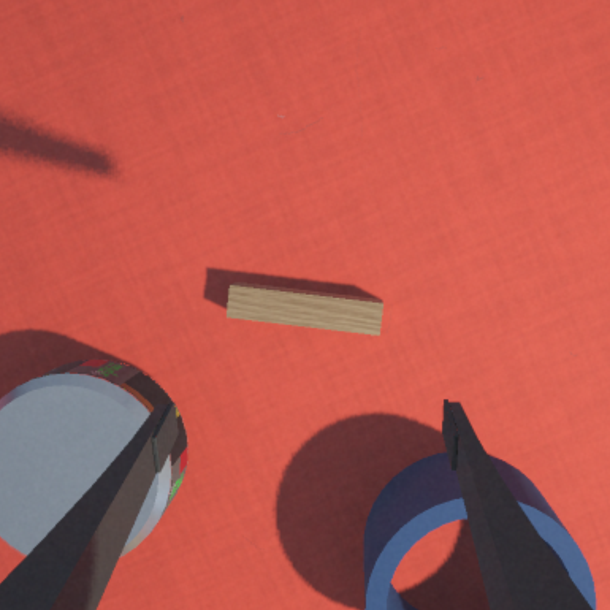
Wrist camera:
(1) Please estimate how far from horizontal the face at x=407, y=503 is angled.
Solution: 90 degrees.
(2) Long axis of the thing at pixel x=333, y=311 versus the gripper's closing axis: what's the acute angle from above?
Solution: 7 degrees.
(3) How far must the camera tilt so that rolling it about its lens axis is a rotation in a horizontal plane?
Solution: 9 degrees.
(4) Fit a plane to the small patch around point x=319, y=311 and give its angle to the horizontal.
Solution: 0 degrees.
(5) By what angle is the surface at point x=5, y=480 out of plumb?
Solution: 90 degrees.
